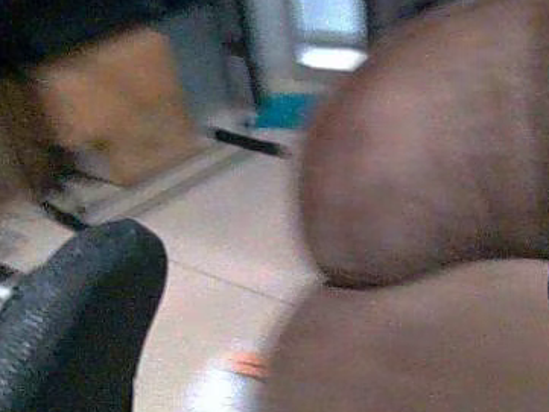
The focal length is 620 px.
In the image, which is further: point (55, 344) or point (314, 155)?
point (314, 155)

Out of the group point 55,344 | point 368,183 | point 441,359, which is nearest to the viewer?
point 55,344

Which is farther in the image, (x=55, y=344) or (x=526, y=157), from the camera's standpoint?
(x=526, y=157)

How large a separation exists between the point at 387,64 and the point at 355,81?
0.155 ft

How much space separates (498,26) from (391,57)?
0.145 m

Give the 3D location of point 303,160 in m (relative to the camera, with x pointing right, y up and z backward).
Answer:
(0.039, 0.059, -0.806)

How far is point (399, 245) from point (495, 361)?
211 mm

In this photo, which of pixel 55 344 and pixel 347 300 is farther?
pixel 347 300

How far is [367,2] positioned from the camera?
1.144 m

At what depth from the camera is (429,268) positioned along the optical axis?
2.770ft

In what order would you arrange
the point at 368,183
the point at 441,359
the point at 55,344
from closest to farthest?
the point at 55,344 → the point at 441,359 → the point at 368,183

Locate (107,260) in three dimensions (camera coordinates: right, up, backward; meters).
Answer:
(-0.022, -0.007, -0.084)

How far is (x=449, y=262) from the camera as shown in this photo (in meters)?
0.853

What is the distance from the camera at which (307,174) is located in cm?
79.9

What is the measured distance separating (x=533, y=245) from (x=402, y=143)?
0.242 metres

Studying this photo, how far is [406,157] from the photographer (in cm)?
78.6

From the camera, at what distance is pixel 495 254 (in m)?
0.852

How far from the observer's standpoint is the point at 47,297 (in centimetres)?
7.4

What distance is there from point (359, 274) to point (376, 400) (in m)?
0.218

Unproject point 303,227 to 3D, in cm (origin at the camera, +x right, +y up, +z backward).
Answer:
(4.0, -2.9, -82.7)

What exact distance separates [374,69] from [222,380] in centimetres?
44.9

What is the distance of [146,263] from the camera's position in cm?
9.4

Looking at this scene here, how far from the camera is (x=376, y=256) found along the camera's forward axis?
81.1 centimetres
